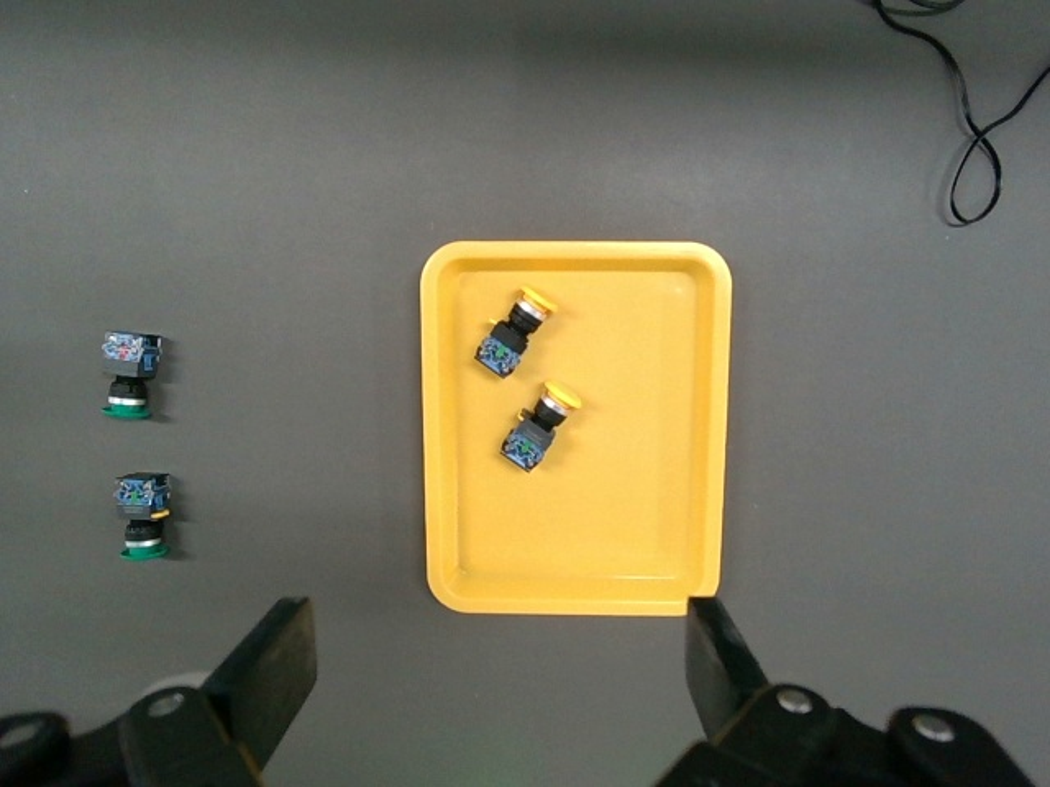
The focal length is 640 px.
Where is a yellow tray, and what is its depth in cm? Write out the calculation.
Position in the image: (611, 528)
Endpoints: (576, 243), (576, 612)
Size in the image = 612 − 243 = 369 px
True size ≈ 33.4 cm
Depth = focal length × true size / size in the image = 640 × 33.4 / 369 = 57.9 cm
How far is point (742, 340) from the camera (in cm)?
57.2
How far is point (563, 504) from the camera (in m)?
0.60
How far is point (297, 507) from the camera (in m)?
0.61
